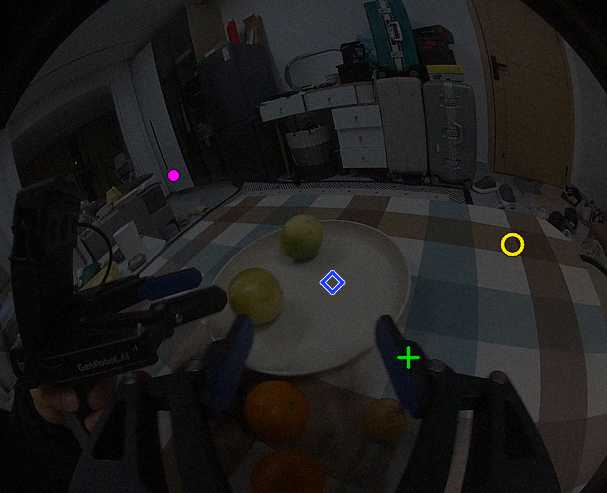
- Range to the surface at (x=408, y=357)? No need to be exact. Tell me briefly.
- Approximately 75 mm.
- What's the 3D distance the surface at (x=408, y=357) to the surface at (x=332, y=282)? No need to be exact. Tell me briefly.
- Roughly 173 mm in a straight line.
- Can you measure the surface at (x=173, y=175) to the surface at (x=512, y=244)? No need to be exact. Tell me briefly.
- Just about 3841 mm.
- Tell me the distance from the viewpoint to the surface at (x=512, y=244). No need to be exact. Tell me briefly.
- 228 mm, roughly.
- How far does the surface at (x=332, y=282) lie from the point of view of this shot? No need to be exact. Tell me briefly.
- Approximately 247 mm.
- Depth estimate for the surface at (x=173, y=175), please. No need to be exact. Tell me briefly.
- Approximately 2902 mm.
